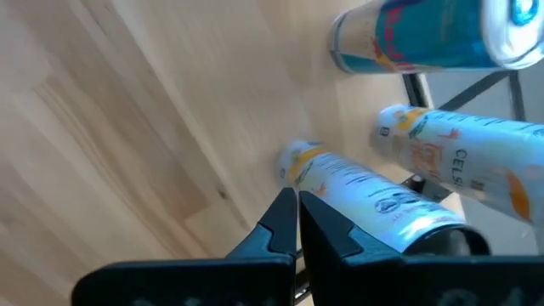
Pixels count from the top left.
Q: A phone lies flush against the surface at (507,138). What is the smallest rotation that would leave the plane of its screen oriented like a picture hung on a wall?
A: about 1°
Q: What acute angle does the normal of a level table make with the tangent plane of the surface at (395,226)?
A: about 11°
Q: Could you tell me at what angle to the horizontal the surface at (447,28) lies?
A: about 90°
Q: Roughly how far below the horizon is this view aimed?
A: about 68°
